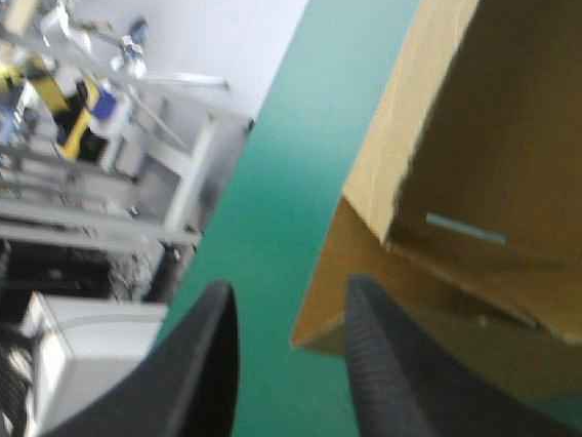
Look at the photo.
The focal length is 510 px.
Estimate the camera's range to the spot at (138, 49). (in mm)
Looks like 3513 mm.
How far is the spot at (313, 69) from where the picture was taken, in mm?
Approximately 622 mm.
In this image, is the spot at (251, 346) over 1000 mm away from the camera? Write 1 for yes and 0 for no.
0
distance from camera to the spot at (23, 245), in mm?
Roughly 2360 mm.
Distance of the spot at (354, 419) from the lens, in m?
Looks like 0.471 m.
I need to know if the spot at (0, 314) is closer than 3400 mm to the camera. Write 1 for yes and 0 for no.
1
